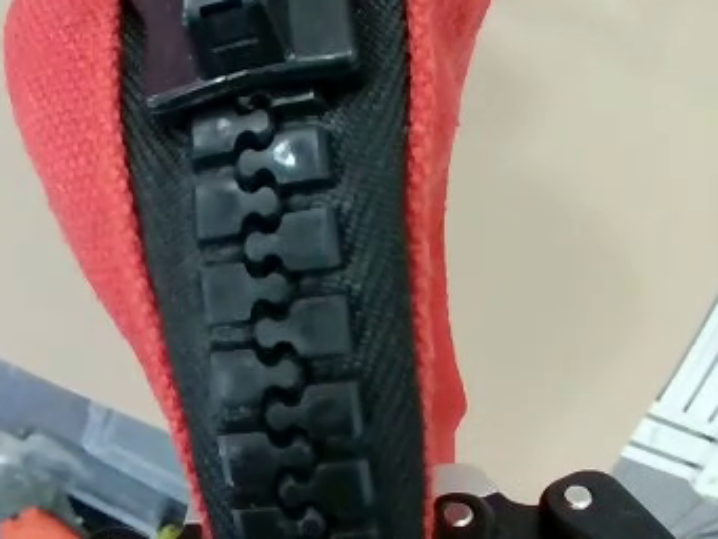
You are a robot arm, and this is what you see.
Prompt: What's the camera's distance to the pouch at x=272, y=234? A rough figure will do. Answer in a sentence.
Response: I'd estimate 7 centimeters.

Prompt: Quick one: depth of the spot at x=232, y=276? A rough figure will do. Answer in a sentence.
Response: That's 7 centimeters.

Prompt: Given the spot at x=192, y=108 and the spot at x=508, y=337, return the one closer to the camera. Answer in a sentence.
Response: The spot at x=192, y=108 is closest.

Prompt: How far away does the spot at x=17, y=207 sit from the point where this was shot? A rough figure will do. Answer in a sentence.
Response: It's about 45 centimeters away.

